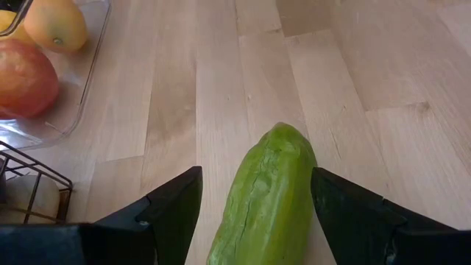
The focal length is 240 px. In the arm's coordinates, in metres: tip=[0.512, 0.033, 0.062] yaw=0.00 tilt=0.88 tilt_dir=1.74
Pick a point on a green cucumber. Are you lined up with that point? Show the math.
Green cucumber: pixel (260, 238)
Going straight down, the gripper lands at: (265, 190)
Offset right in the image ≈ -0.003 m
Offset up in the image ≈ -0.024 m
Image right, in the arm's axes = (cos(yaw), sin(yaw)) = (cos(0.00), sin(0.00)) = (1.000, 0.000)
Image up, in the arm's axes = (-sin(yaw), cos(yaw)) = (0.000, 1.000)
Move = offset right × image right + offset up × image up = -0.003 × (1.000, 0.000) + (-0.024) × (0.000, 1.000) = (-0.003, -0.024) m
Target = tip + move = (0.512, 0.033) + (-0.003, -0.024) = (0.509, 0.009) m
Length of the move = √((-0.003)² + (-0.024)²) = 0.024 m
Lined up (within 0.02 m)? 0.024 ≥ 0.02, so no
